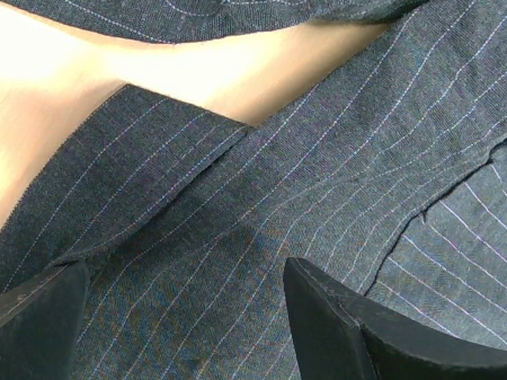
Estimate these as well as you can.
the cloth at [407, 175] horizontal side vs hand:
Right
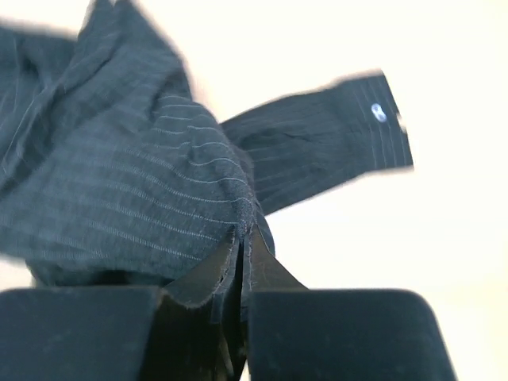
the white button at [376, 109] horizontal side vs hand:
Right
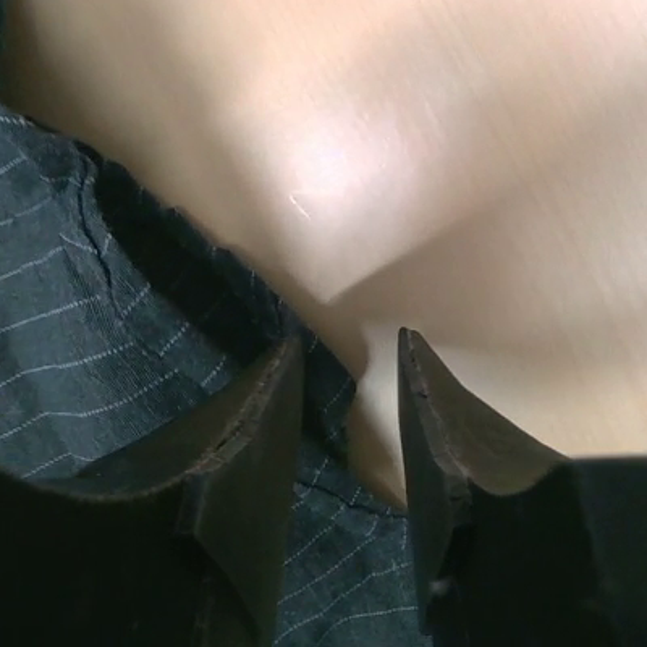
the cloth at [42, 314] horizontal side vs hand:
Left
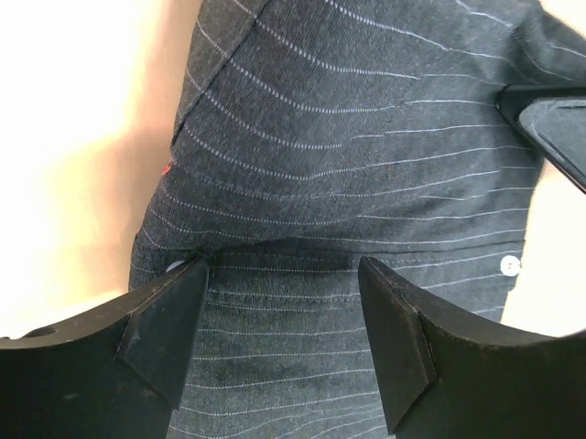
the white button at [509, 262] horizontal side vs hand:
Right
